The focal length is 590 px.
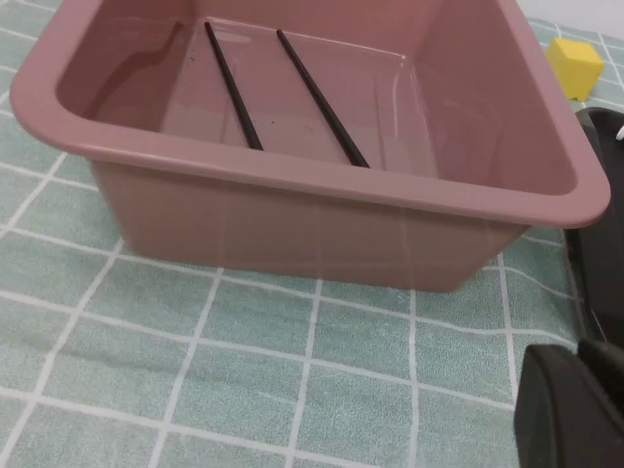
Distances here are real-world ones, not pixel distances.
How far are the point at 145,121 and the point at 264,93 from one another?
0.332ft

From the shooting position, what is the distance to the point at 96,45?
24.8 cm

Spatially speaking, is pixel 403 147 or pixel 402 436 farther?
pixel 403 147

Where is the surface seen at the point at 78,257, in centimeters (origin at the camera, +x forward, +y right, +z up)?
(26.7, -10.3, -1.0)

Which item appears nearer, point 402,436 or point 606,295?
point 402,436

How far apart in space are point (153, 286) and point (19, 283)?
0.173ft

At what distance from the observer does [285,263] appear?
0.883ft

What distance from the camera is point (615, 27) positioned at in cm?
59.0

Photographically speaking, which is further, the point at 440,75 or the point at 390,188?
the point at 440,75

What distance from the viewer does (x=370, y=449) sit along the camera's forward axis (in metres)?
0.228

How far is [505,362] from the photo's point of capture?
270 mm

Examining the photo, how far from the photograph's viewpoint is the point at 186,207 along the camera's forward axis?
233mm

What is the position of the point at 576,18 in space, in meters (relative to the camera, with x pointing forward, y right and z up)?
(0.586, 0.267, 0.218)

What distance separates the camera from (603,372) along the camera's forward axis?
100 mm

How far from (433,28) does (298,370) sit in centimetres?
30.1

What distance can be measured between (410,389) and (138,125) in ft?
0.601

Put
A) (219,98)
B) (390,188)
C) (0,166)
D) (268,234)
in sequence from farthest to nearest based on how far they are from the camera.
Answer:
(219,98) > (0,166) > (268,234) > (390,188)

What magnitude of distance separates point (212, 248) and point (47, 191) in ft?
0.304

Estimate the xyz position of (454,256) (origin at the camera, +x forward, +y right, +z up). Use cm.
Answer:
(25.7, 6.3, -1.0)

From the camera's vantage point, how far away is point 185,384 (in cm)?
23.3

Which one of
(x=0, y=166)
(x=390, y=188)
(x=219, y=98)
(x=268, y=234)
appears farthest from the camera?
(x=219, y=98)

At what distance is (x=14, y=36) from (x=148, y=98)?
0.124 meters

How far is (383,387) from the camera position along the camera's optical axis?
249mm
